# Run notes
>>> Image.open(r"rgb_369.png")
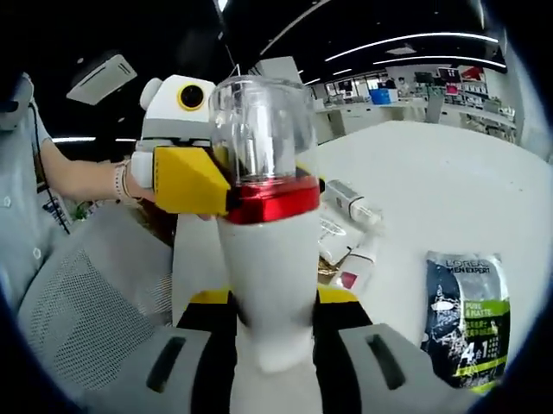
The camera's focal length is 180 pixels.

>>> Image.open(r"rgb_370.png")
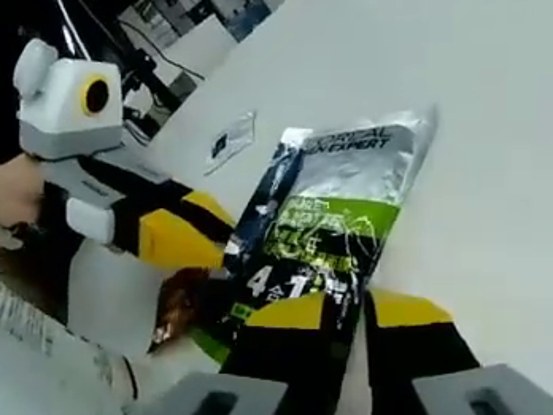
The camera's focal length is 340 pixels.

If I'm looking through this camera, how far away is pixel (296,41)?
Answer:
38.0 centimeters
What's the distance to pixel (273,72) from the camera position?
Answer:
36.1 centimeters
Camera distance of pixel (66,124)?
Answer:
17.8 centimeters
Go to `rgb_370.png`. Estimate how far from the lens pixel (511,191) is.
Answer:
10.4 centimeters
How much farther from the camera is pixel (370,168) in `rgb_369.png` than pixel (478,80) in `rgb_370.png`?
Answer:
21.5 centimeters
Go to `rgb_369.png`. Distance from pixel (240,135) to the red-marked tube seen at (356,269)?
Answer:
13.7 centimeters
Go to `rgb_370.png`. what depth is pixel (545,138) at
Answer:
10.1 centimeters
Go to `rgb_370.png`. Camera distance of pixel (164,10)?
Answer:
394.3 centimeters
